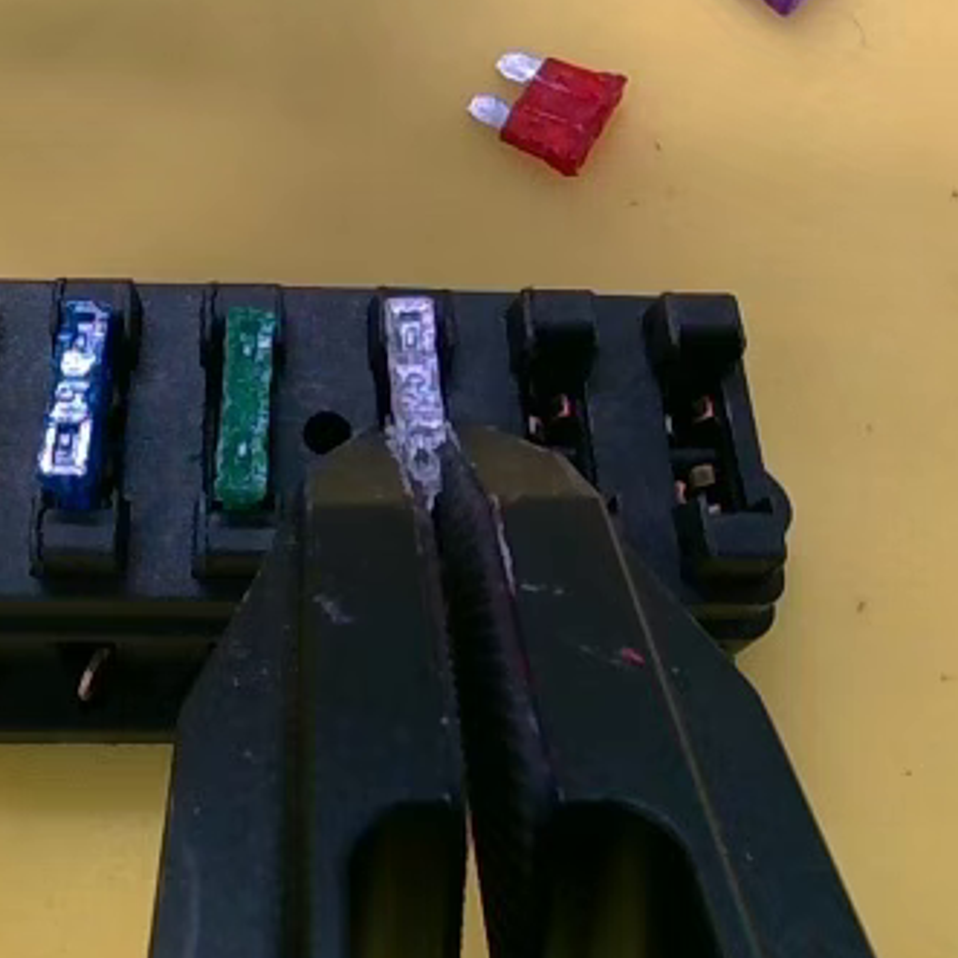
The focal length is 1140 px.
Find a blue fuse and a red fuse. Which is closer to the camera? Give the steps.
Blue fuse: at (73, 455), depth ≈ 10.6 cm
Red fuse: at (562, 111), depth ≈ 15.6 cm
Comparison: 10.6 < 15.6
Closer to the camera: blue fuse
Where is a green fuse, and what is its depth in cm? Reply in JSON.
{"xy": [241, 484], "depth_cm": 10.7}
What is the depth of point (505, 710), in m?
0.066
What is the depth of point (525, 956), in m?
0.064
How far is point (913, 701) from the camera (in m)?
0.124
